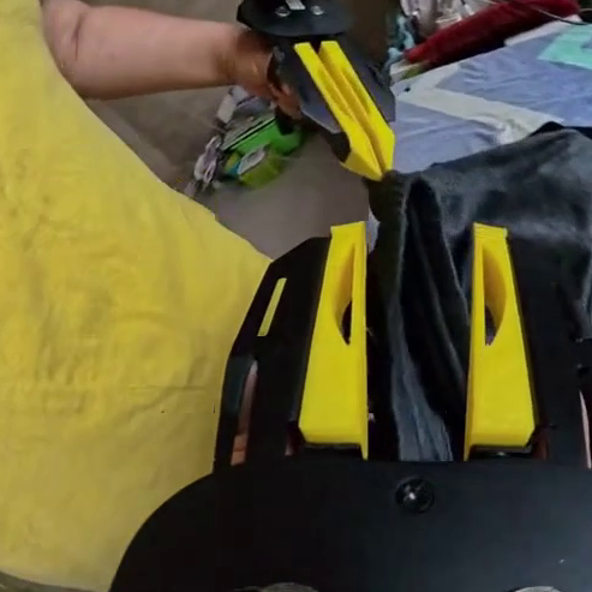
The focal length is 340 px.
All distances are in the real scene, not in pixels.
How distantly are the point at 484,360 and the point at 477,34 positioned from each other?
0.647 meters

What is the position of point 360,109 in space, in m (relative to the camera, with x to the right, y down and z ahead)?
(0.031, -0.102, 0.167)

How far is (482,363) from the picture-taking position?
0.066 metres

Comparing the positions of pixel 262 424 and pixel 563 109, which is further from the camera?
pixel 563 109

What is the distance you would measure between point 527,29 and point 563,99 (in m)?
0.262

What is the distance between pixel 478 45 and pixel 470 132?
28.3 centimetres

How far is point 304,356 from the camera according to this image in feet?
0.265

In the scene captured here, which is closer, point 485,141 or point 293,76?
point 293,76

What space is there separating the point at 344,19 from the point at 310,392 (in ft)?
0.743

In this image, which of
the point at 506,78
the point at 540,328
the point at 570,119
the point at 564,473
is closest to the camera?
the point at 564,473

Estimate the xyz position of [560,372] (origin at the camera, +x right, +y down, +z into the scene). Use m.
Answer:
(0.055, 0.020, 0.057)

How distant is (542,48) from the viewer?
0.316m

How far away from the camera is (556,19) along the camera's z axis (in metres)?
0.313

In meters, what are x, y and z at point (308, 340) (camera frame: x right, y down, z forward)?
(0.003, 0.011, 0.083)

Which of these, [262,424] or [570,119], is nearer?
[262,424]

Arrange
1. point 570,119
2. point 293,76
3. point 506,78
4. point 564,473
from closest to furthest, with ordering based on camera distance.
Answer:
point 564,473 → point 293,76 → point 570,119 → point 506,78

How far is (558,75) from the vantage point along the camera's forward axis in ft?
0.909

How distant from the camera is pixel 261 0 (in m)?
0.171

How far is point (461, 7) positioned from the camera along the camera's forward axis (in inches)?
17.90

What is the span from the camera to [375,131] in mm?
166

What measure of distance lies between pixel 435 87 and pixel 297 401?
55.2cm

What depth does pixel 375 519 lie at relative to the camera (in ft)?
0.155

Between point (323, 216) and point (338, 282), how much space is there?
176.1 centimetres
